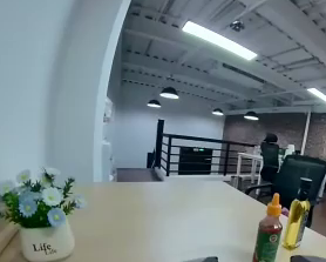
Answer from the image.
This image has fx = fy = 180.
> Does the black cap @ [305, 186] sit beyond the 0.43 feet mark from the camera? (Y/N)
Y.
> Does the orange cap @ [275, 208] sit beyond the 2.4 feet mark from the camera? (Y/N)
N.
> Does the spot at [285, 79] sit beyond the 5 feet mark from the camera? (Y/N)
Y.
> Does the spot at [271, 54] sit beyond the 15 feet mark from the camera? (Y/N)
N.
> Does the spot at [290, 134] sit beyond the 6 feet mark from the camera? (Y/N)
Y.
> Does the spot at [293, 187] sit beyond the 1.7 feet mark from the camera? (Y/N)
Y.
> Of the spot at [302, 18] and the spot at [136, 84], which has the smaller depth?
The spot at [302, 18].
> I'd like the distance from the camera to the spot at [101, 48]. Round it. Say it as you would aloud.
Four feet.
